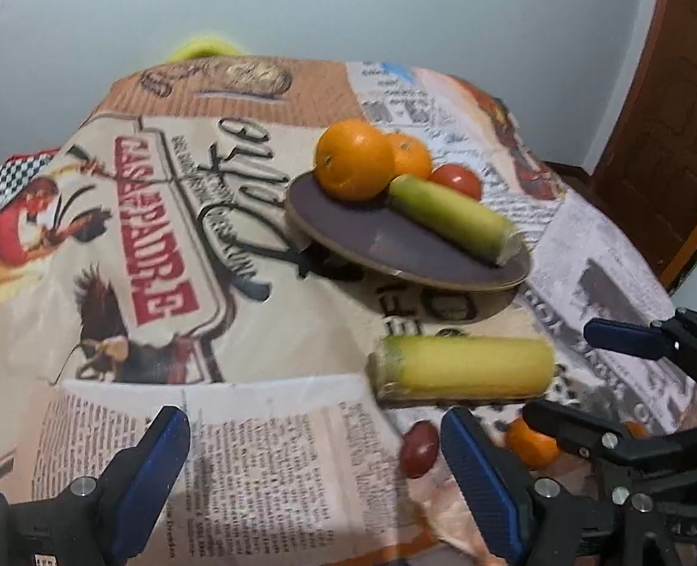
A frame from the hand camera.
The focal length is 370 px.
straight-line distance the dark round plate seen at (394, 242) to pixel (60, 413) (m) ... 0.246
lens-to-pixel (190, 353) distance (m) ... 0.181
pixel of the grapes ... (419, 449)
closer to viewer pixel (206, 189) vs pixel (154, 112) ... pixel (206, 189)
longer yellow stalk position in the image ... (463, 367)
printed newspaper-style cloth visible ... yes
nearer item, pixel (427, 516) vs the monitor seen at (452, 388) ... can't see any monitor
